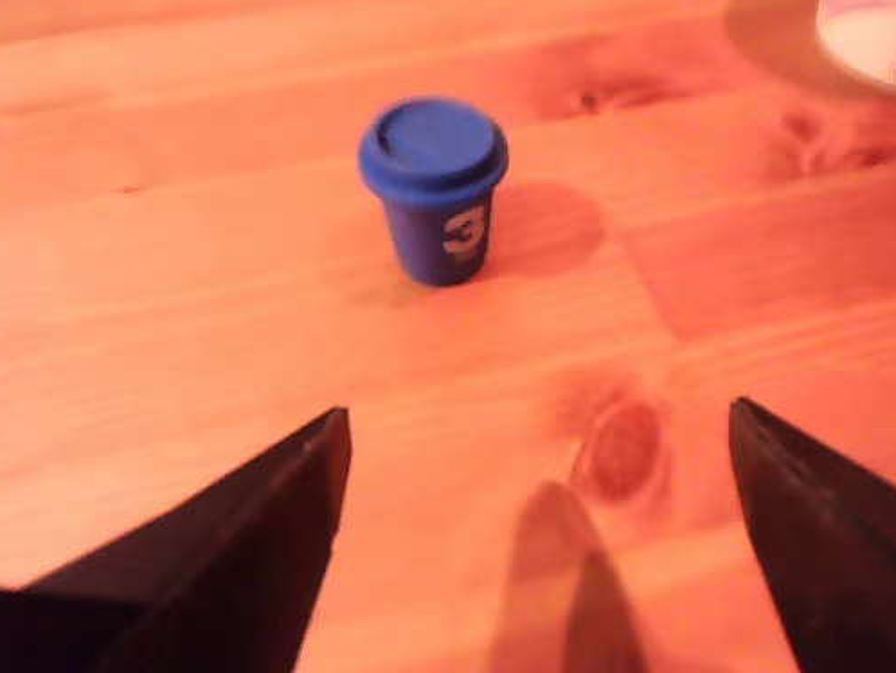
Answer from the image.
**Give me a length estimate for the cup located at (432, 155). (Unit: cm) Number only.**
4.5

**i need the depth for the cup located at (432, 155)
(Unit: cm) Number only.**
17.7

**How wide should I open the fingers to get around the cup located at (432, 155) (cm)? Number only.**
3.0

